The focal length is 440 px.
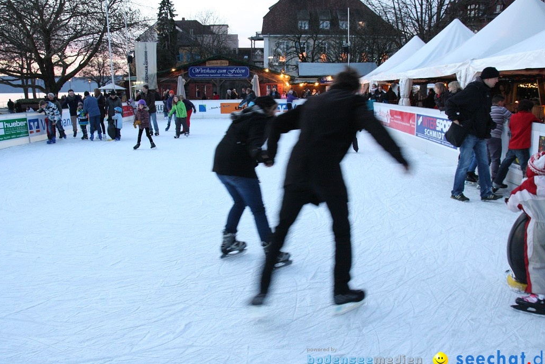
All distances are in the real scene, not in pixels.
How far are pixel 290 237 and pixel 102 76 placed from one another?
6155 centimetres

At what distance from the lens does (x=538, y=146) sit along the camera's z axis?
5.44 m

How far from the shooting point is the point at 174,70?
92.2 feet

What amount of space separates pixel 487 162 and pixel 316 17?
144 feet

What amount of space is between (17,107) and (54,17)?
5.90 meters

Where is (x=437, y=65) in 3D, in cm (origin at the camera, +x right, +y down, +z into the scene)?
(370, -262, 984)

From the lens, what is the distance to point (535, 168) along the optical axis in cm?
252

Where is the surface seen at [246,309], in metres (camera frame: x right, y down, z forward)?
(-0.16, 0.78, 2.67)

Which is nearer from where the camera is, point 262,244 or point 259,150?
point 259,150

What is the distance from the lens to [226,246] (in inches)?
141

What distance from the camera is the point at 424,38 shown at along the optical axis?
22.3 metres

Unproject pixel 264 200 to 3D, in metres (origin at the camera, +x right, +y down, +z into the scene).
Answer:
(-0.10, 0.24, 5.49)

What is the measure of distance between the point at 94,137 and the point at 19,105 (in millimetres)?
15034

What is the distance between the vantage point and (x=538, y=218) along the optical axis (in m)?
2.50

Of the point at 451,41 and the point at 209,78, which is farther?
the point at 209,78

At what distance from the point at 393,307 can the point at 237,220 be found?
1.42m

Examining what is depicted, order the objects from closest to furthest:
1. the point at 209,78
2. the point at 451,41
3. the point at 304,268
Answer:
1. the point at 304,268
2. the point at 451,41
3. the point at 209,78

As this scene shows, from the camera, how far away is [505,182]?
6130 millimetres

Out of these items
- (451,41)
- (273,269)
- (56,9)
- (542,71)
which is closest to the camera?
(273,269)

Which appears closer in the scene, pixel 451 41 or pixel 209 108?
pixel 451 41

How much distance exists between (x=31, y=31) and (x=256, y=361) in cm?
2318

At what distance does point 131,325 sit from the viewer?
8.21 ft

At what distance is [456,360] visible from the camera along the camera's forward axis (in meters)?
2.15
